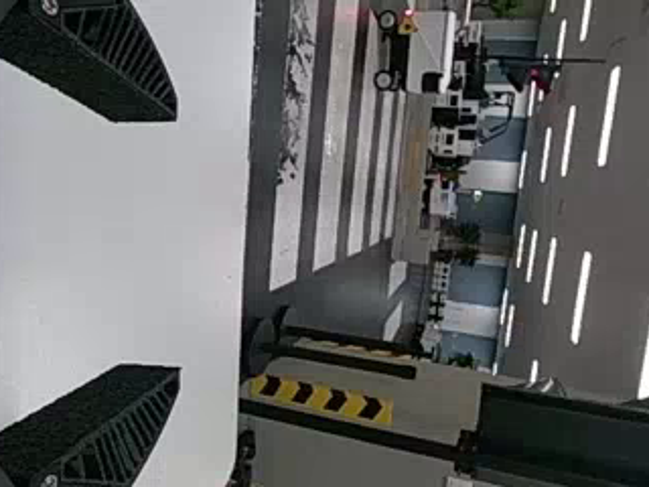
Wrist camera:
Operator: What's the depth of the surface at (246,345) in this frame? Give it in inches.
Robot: 92.9 inches
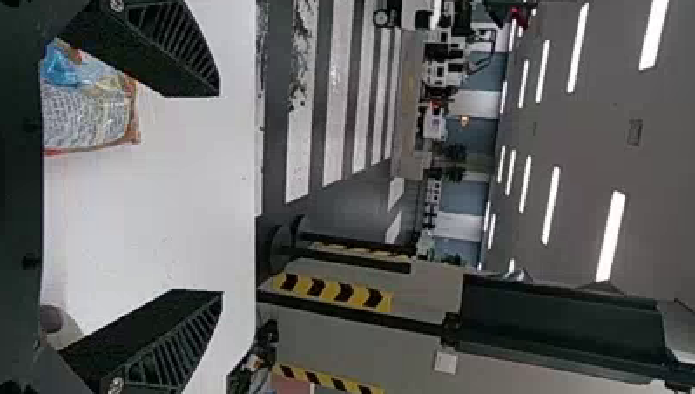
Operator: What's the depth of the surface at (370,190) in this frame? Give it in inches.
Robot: 203.2 inches
